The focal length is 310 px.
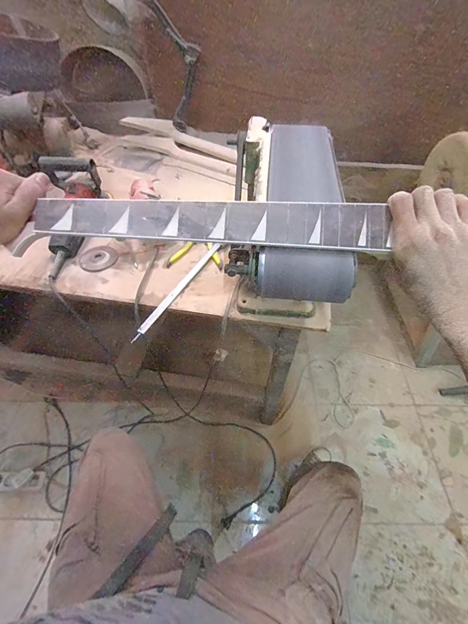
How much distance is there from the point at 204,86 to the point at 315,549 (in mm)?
1302

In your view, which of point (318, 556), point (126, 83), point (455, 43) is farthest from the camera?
point (126, 83)

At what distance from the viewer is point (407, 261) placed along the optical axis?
329mm

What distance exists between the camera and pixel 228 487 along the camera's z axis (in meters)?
1.083

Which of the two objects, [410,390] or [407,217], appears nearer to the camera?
[407,217]

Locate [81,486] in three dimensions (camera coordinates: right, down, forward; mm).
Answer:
(-306, 351, 617)

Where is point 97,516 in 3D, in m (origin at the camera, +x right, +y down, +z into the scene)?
(-0.246, 0.369, 0.552)

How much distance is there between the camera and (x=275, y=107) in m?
1.060

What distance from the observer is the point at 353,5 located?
867 millimetres

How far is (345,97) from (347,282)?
40.03 inches

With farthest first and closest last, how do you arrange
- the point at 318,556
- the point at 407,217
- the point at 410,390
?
the point at 410,390, the point at 318,556, the point at 407,217

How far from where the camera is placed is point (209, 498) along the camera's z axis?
105.3 centimetres

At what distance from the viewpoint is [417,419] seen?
3.999 feet

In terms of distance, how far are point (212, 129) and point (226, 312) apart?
32.57 inches

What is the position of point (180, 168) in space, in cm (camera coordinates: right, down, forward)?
(-17.5, -47.0, 101.0)

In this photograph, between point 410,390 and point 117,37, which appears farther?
point 410,390

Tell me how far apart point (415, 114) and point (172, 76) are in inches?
33.31

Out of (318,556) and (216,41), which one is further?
(216,41)

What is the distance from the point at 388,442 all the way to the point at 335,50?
1.340 m

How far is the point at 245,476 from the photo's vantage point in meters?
1.105

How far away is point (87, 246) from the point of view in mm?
765

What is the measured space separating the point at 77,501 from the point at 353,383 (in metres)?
1.071

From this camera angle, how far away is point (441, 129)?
1094 millimetres
